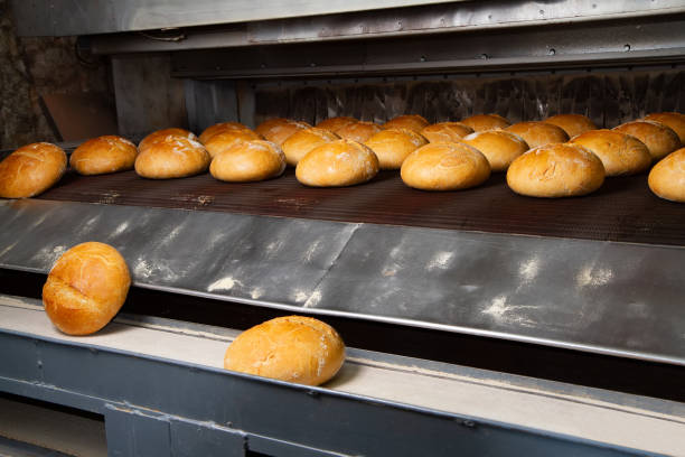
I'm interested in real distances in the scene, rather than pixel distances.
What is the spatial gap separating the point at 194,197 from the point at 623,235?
4.87 ft

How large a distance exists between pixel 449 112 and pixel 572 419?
238cm

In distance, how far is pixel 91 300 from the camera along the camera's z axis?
1600 mm

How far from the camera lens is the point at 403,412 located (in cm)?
102

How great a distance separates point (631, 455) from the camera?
0.85 meters

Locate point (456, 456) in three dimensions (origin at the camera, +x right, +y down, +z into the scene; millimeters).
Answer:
(206, 412, 1007)

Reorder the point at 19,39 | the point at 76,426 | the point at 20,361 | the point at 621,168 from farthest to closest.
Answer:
the point at 19,39, the point at 621,168, the point at 76,426, the point at 20,361

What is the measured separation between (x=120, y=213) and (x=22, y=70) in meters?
2.71

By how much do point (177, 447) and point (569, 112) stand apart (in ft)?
8.36

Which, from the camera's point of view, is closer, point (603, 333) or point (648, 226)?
point (603, 333)

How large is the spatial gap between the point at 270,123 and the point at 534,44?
1468mm

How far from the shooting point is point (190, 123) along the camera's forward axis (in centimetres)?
362

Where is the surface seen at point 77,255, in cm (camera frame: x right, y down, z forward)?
(-82, 8, 171)

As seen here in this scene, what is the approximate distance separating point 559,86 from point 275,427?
2474mm

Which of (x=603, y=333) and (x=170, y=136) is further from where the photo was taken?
(x=170, y=136)

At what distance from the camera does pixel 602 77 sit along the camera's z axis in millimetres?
2826

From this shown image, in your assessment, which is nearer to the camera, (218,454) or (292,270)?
(218,454)

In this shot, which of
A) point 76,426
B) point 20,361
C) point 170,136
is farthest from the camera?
point 170,136

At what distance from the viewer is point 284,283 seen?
1607mm

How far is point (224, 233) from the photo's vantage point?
1856 mm

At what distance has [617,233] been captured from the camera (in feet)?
4.87

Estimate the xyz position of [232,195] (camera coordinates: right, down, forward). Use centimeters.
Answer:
(-43, -13, 215)

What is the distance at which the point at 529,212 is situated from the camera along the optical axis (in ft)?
5.62
